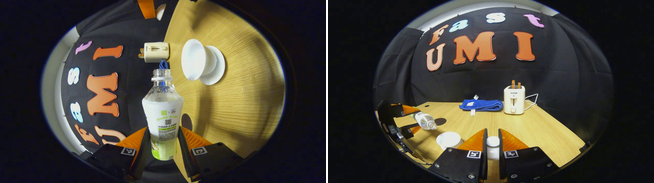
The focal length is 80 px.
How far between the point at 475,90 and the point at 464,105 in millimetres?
181

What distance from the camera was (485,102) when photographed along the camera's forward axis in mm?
625

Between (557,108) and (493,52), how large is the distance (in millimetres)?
761

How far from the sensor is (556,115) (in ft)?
1.74

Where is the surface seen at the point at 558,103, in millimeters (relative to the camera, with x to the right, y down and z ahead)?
(589, 102, 529)

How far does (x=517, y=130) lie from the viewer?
0.973ft

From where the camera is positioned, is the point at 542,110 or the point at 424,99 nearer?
the point at 542,110

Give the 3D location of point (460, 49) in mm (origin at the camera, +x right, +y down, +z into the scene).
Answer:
(-267, -424, 562)

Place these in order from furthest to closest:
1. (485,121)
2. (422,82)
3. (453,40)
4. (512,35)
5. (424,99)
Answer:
(424,99)
(422,82)
(453,40)
(512,35)
(485,121)

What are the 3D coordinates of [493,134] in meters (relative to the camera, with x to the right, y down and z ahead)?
(0.010, 0.187, 0.293)

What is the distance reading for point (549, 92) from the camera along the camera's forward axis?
55.7 cm

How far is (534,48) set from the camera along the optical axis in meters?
0.47

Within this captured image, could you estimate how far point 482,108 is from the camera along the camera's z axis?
541 mm

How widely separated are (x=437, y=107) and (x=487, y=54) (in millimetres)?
666

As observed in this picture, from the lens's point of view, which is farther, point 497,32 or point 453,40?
point 453,40

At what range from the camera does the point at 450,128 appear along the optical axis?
12.70 inches

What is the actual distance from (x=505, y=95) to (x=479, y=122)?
218 millimetres

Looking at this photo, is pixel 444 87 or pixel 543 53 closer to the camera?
pixel 543 53

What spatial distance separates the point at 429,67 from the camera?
0.62 metres

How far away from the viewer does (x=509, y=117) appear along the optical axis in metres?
0.42

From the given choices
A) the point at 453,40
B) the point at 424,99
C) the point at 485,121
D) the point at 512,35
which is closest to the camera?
the point at 485,121

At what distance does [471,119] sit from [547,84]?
0.64 m

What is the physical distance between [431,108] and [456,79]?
1.245 ft
